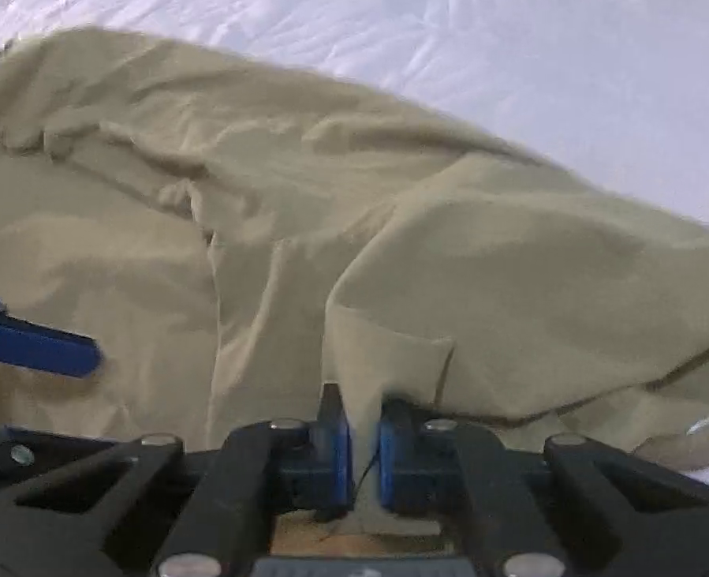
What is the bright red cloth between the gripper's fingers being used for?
The cloth between the fingers is tan, not bright red, and the photo doesn't show what it's being used for.

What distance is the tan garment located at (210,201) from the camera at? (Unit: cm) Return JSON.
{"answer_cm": 25.9}

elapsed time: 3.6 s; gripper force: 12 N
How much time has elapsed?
3.6 s

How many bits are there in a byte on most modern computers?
Eight bits

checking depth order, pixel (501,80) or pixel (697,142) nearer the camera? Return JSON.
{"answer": "pixel (697,142)"}

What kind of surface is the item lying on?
It's lying on a pale, slightly wrinkled surface that looks like a white or lavender sheet.

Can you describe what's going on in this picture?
A dark robotic gripper with blue-edged fingertips is pinching a fold of tan fabric that looks like a garment. The cloth is wrinkled and spread over much of the view, with a pale white or lavender surface behind it. Part of another blue object pokes in from the left edge.

